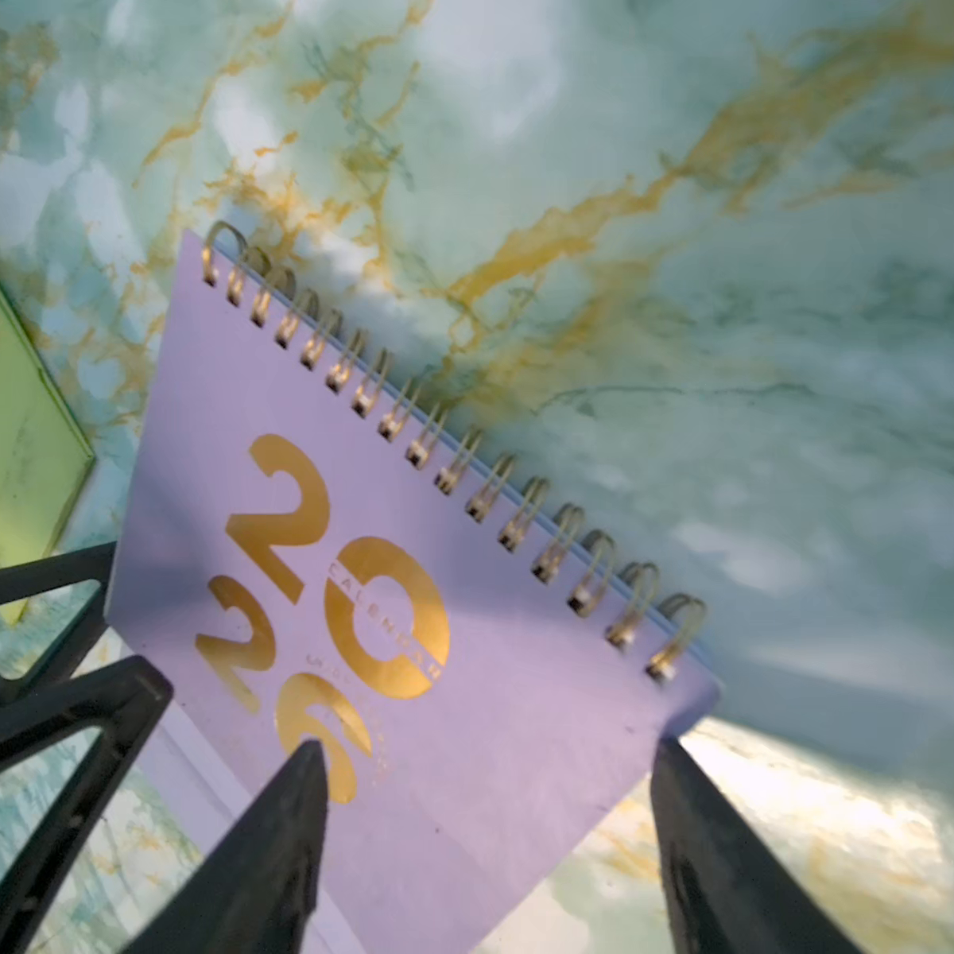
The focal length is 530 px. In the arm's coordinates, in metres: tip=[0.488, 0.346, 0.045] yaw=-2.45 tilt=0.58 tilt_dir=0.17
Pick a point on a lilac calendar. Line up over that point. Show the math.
Lilac calendar: pixel (424, 660)
Spot straight below the gripper: (519, 714)
Error right in the picture ≈ -0.023 m
Error up in the picture ≈ 0.005 m
Picture right, in the arm's axes = (cos(yaw), sin(yaw)) = (cos(-2.45), sin(-2.45)) = (-0.770, -0.638)
Picture up, in the arm's axes = (-sin(yaw), cos(yaw)) = (0.638, -0.770)
Move = error right × picture right + error up × picture up = -0.023 × (-0.770, -0.638) + 0.005 × (0.638, -0.770) = (0.021, 0.011) m
Goal = tip + move = (0.488, 0.346) + (0.021, 0.011) = (0.509, 0.357) m
Distance to move = √(0.021² + 0.011²) = 0.024 m
Lined up to begin with (within 0.02 m)? 0.024 ≥ 0.02, so no
